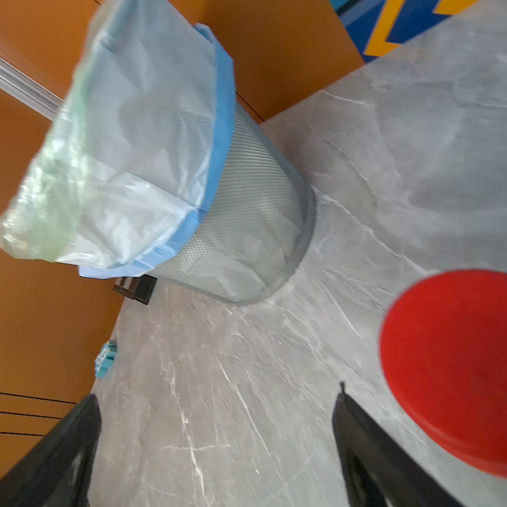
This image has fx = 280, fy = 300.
### Find the depth of the red lid at (500,385).
~0.097 m.

### Please tell me how far I should go up or down in the gripper's frame to center on the bin at (171,175).
0.034 m up.

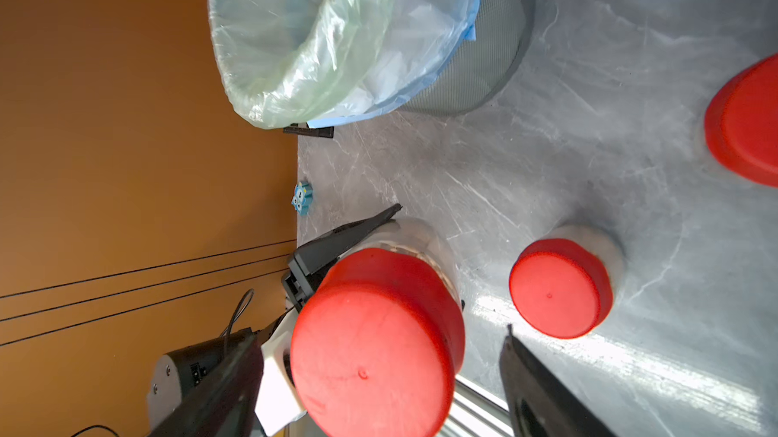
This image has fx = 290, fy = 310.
### Find the depth of the lid at (370,351).
~0.101 m.

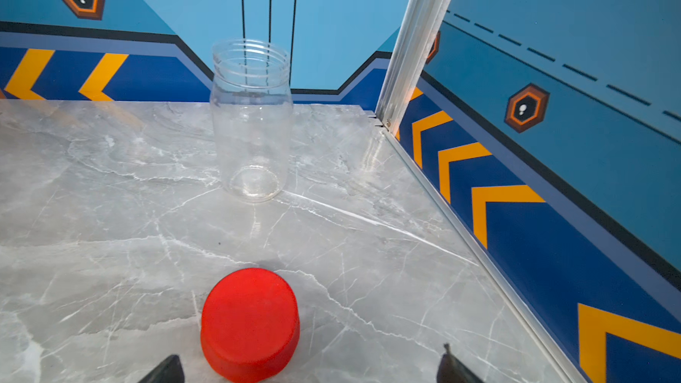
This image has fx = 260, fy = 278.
### Find the depth of the empty open jar at (250,118).
~0.217 m.

